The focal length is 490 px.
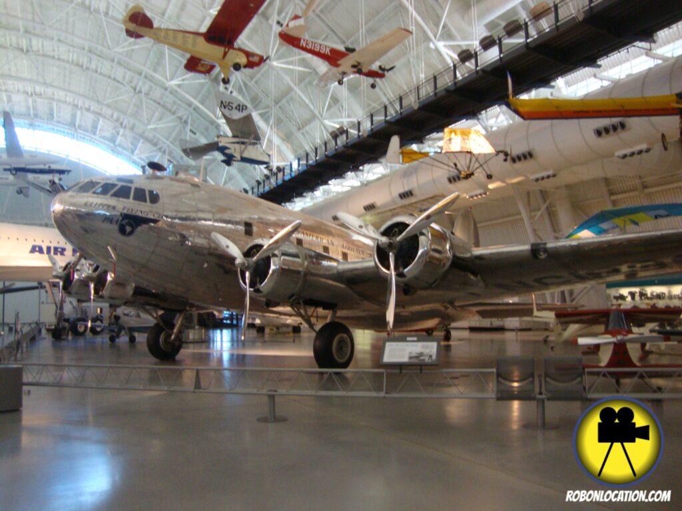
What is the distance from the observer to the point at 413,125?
2538 cm

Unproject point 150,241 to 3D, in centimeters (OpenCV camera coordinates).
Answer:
(-374, -28, 955)

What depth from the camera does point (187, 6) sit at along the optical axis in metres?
31.1

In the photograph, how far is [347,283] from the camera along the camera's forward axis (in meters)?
10.3

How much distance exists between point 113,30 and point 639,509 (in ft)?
137

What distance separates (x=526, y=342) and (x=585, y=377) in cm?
1866

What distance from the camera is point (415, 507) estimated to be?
11.3 ft

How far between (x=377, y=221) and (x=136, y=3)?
21.1 metres

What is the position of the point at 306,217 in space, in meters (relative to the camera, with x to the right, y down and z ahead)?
(-0.89, -0.97, 12.63)

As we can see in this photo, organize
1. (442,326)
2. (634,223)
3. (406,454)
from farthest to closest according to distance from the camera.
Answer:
(634,223)
(442,326)
(406,454)

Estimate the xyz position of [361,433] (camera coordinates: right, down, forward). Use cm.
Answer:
(24, 206, 563)

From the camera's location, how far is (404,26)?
2522cm

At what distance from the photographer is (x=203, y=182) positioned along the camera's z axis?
11289 millimetres

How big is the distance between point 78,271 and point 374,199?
1887 centimetres

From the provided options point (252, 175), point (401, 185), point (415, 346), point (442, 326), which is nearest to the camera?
point (415, 346)

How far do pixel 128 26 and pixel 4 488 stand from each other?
24.0 meters

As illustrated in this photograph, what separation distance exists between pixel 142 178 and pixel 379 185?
2112cm

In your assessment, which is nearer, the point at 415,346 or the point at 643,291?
the point at 415,346

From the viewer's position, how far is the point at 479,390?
845 centimetres

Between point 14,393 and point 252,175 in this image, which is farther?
point 252,175

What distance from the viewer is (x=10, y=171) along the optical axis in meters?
39.1

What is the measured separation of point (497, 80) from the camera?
2045cm
